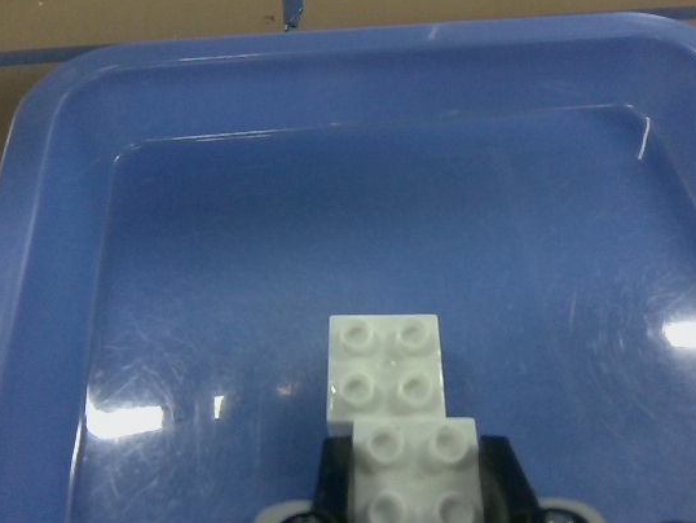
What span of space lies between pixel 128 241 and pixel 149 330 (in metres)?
0.038

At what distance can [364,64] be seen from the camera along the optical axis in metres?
0.226

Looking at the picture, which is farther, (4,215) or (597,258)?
(597,258)

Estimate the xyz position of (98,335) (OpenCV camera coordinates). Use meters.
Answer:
(-0.080, 0.024, 0.197)

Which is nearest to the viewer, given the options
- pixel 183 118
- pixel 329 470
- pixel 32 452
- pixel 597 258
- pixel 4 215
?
pixel 329 470

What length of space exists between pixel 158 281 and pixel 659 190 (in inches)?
7.39

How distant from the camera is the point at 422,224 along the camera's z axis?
21.8 centimetres

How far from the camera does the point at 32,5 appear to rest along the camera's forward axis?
0.968ft

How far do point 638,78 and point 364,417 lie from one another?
182mm

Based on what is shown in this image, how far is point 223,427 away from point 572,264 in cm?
12.8

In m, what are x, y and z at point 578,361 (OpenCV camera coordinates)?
(0.073, 0.032, 0.188)

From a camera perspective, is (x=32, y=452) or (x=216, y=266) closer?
(x=32, y=452)

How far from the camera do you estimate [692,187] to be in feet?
0.725

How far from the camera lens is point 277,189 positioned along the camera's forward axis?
8.98 inches

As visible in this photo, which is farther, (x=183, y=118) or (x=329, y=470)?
(x=183, y=118)

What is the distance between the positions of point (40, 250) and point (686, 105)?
0.776ft

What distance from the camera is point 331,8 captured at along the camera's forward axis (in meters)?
0.292

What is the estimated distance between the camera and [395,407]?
0.159 metres

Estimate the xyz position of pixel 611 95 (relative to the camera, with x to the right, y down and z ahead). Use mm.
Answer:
(110, -70, 244)

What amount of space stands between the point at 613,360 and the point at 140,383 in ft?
0.488

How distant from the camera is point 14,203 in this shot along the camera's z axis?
189 mm

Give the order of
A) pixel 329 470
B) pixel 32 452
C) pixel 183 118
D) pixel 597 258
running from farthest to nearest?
pixel 183 118 → pixel 597 258 → pixel 32 452 → pixel 329 470

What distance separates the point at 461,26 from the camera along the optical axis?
0.753 ft
